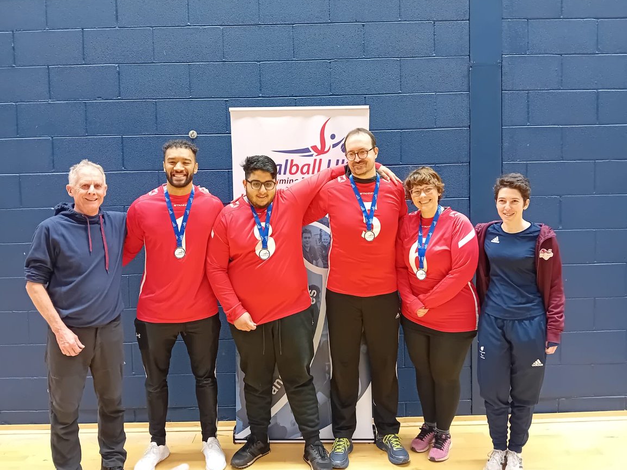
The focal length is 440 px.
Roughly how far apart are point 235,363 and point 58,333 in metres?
1.17

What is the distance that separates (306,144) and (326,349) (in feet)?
4.25

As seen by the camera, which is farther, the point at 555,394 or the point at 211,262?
the point at 555,394

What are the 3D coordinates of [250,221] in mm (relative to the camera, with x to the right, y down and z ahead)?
(-345, -75, 2416)

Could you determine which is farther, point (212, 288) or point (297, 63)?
point (297, 63)

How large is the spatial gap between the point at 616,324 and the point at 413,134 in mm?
1947

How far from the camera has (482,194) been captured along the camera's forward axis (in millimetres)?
2998

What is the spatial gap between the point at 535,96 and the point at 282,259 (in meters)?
2.06

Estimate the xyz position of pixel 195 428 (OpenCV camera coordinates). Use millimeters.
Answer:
(-806, 1322, 3022)

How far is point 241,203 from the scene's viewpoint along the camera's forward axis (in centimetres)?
247

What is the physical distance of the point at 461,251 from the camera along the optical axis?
236 cm

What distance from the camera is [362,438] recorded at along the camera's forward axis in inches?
110

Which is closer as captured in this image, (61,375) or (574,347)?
(61,375)

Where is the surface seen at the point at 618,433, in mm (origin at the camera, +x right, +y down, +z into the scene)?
(1972, 1281, 2895)

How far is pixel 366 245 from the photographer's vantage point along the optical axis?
2.47 m

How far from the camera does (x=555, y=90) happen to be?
9.85 feet

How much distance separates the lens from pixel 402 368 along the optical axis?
10.1 feet

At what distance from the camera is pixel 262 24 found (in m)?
2.92

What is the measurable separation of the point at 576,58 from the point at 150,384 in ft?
11.2

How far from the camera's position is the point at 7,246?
299 centimetres

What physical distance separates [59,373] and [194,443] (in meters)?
1.04
